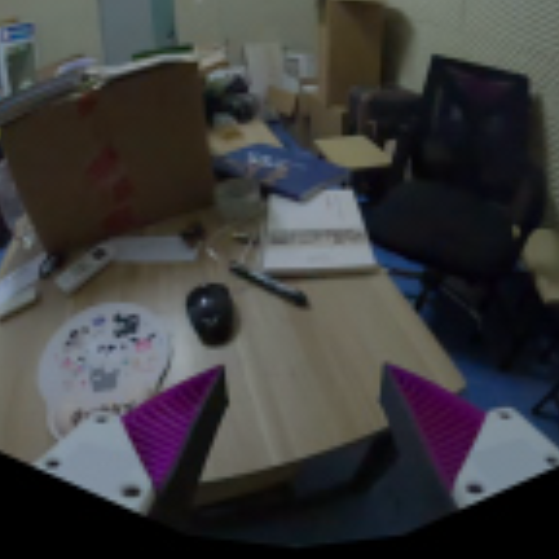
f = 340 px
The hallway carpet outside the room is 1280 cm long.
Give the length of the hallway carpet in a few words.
1280 cm
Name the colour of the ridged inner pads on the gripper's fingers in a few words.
Purple
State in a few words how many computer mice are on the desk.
One
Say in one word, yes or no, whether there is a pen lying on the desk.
Yes
Depth check: which is nearer the camera, the big brown cardboard box near column 110, row 149 or the spot near column 463, row 164? Use a full sentence.
The nearer to the camera, of the big brown cardboard box near column 110, row 149 and the spot near column 463, row 164, is the big brown cardboard box.
